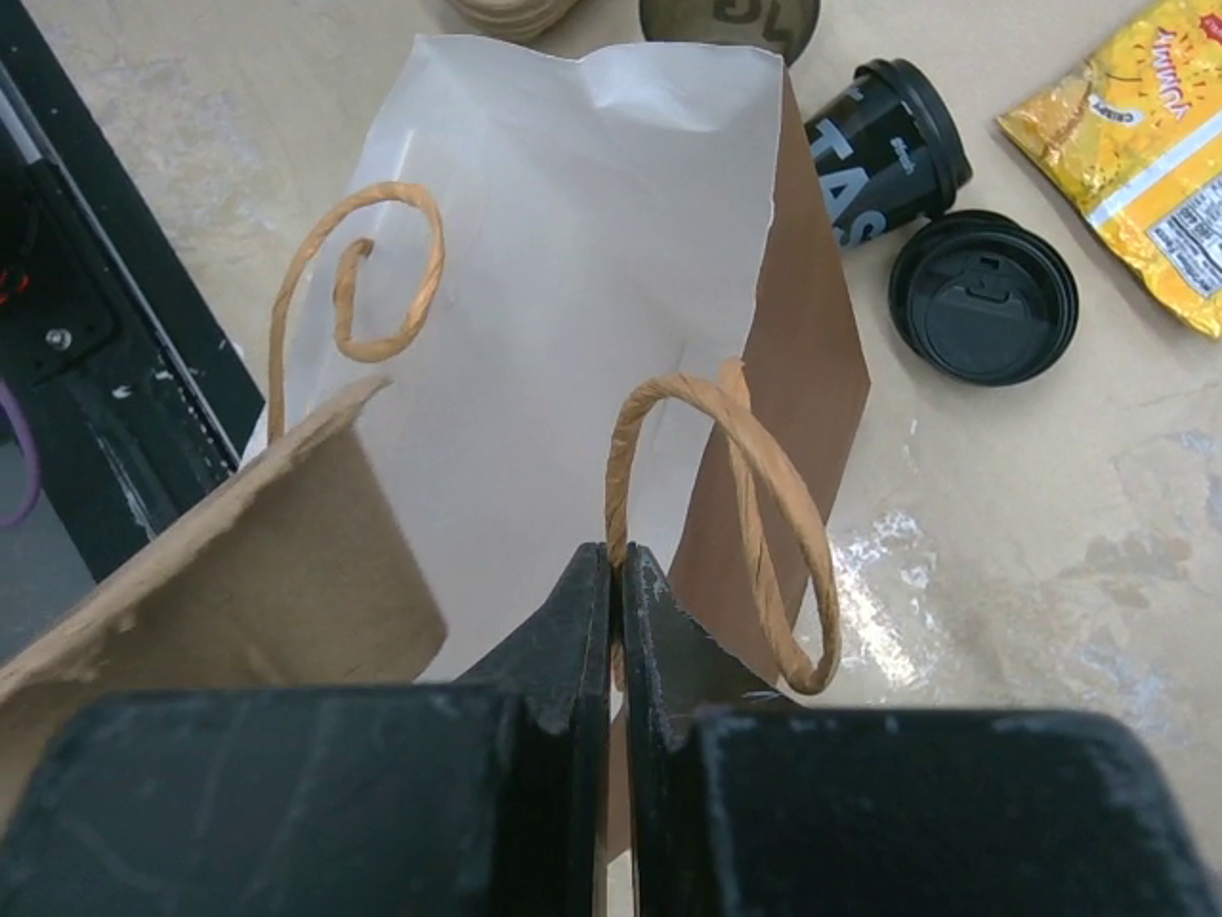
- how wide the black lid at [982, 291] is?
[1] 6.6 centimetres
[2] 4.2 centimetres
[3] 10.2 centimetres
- 3
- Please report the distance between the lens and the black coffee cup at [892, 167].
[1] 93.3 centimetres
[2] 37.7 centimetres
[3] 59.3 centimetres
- 2
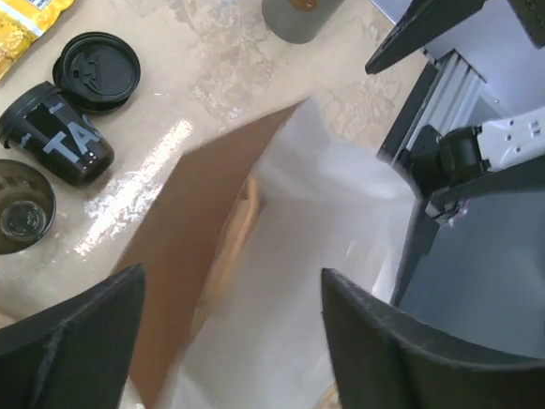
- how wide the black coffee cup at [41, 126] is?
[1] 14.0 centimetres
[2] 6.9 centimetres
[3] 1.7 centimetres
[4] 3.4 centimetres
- 2
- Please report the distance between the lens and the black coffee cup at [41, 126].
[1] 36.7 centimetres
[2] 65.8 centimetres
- 1
